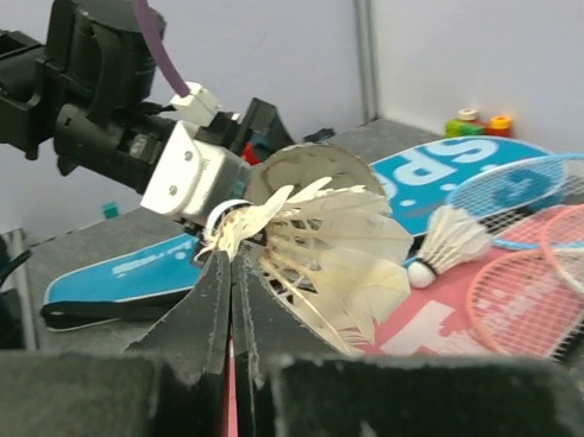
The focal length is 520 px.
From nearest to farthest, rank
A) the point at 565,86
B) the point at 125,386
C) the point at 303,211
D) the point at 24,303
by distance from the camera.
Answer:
the point at 125,386 < the point at 303,211 < the point at 24,303 < the point at 565,86

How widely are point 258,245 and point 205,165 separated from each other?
0.391 feet

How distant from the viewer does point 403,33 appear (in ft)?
3.10

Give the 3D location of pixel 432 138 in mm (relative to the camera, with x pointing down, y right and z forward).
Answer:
(-137, 235, 897)

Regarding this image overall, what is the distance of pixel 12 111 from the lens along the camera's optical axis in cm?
32.9

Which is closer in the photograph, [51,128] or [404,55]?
[51,128]

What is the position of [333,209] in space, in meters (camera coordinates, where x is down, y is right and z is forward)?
(-0.003, 0.013, 0.164)

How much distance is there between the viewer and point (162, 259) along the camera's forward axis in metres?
0.66

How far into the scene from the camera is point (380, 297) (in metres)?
0.17

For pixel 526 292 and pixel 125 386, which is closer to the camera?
pixel 125 386

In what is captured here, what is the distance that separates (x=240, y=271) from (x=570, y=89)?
73.6cm

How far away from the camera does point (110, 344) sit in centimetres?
54.2

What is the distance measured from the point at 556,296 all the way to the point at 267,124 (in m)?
0.33

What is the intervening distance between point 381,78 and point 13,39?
2.629 ft

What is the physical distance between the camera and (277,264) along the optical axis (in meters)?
0.16

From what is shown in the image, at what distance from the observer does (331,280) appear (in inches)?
6.49

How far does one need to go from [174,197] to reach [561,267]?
38.9 centimetres

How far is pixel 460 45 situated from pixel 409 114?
7.50 inches

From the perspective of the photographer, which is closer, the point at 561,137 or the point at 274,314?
the point at 274,314

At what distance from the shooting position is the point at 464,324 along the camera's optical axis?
480 mm

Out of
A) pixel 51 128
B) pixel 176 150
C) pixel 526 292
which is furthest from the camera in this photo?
pixel 526 292

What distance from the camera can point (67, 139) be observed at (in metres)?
0.34

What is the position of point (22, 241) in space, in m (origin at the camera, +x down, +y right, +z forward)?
(0.039, -0.447, 0.810)
